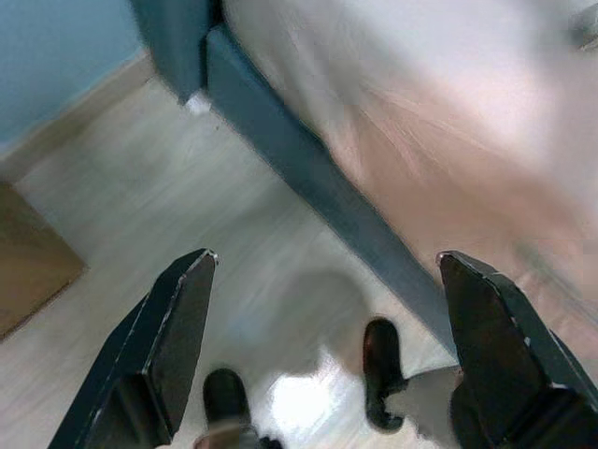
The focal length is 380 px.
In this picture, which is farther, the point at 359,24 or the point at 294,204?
the point at 294,204

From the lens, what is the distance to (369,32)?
348mm

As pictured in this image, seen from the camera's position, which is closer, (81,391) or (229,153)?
(81,391)

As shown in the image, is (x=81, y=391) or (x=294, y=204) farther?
(x=294, y=204)

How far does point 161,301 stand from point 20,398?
672 millimetres

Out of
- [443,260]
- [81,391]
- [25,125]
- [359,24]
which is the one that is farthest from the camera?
[25,125]

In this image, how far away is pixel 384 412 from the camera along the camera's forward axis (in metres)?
0.639

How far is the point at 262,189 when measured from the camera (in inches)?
28.07

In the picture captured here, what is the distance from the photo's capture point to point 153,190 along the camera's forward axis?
0.675 meters

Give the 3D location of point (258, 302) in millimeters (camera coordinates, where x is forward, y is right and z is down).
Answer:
(663, -74, 138)

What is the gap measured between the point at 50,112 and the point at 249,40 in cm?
35.7

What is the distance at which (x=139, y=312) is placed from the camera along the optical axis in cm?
7.7

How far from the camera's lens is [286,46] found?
41.8cm

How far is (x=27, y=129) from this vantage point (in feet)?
1.921

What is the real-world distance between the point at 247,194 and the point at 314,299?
228mm

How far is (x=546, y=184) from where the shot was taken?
327 mm

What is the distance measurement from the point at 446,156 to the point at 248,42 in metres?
0.278

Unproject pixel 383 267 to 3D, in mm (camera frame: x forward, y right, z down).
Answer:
(654, 141, 77)

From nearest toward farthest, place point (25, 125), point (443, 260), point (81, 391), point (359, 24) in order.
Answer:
point (81, 391) < point (443, 260) < point (359, 24) < point (25, 125)

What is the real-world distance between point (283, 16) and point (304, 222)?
384mm

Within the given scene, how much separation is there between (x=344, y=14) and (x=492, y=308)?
0.342 meters

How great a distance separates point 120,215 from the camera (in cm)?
65.5

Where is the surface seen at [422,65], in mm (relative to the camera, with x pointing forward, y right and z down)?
(340, 109, -141)
